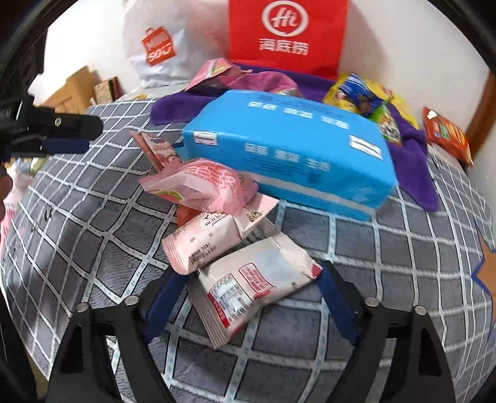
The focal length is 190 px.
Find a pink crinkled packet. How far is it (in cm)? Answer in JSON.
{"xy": [198, 183], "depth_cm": 10.9}
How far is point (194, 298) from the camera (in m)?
0.10
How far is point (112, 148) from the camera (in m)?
0.20
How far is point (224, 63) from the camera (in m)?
0.19
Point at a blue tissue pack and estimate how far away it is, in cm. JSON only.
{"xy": [288, 152], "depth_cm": 11.3}
